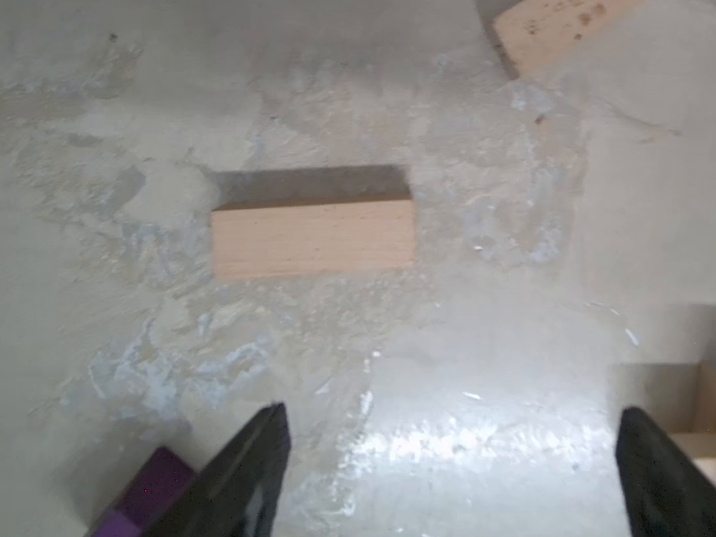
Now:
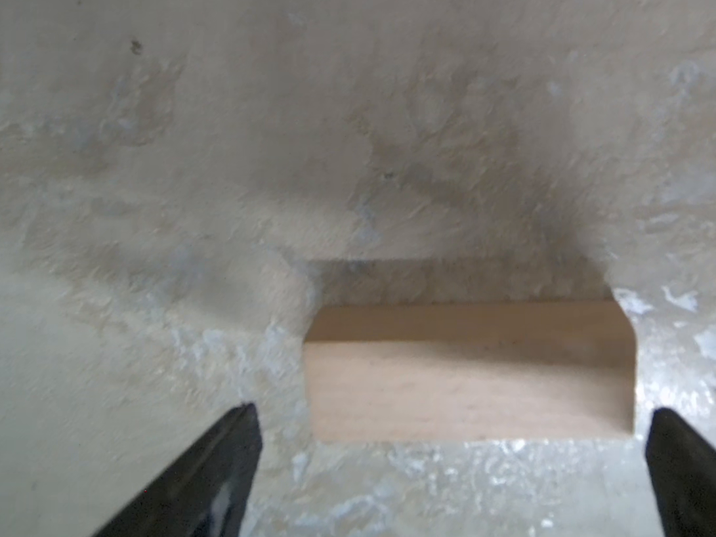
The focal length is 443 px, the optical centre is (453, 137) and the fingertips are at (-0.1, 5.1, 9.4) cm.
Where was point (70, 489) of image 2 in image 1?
[20, 358]
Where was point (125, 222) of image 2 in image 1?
[92, 149]
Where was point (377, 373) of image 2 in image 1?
[257, 229]
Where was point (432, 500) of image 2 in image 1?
[298, 343]
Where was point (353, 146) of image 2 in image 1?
[250, 99]
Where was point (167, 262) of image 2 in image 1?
[118, 177]
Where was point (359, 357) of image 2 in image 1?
[246, 219]
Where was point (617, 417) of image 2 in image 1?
[410, 251]
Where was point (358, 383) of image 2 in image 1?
[245, 237]
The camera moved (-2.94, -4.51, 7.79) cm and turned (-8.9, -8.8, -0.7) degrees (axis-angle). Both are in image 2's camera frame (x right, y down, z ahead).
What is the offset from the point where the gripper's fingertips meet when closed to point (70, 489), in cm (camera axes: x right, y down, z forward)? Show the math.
Same point in image 1: (20, 358)
Lens distortion: small
Without the rotation = (20, 358) rotated by (8.9, 8.8, 0.7) degrees = (153, 254)
Shift in y = 254 - 489 = -235 px
Pixels from centre = 254 - 137 = 117 px
Depth = (focal length · move down - pixels from centre · move ahead) / shift = (443 · (-4.51) - 117 · 7.79) / (-235) = (-1997.93 - 911.43) / (-235) = -2909.36 / (-235) = 12.4 cm
Right of the camera ≈ -10.7 cm
Down from the camera ≈ 9.3 cm
Offset = (right, down, depth) - fingertips = (-10.7, 9.3, 12.4) - (-0.1, 5.1, 9.4) = (-10.6, 4.2, 3.0) cm
Between the fingers? no
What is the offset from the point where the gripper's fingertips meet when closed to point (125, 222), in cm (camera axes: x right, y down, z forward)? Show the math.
Same point in image 1: (92, 149)
Lens distortion: small
Without the rotation = (92, 149) rotated by (8.9, 8.8, 0.7) degrees = (191, 78)
Shift in y = 78 - 222 = -144 px
Pixels from centre = 78 - 137 = -59 px
Depth = (focal length · move down - pixels from centre · move ahead) / shift = (443 · (-4.51) - (-59) · 7.79) / (-144) = (-1997.93 - (-459.61)) / (-144) = -1538.32 / (-144) = 10.7 cm
Right of the camera ≈ -7.9 cm
Down from the camera ≈ 1.9 cm
Offset = (right, down, depth) - fingertips = (-7.9, 1.9, 10.7) - (-0.1, 5.1, 9.4) = (-7.8, -3.2, 1.3) cm
Between the fingers? no
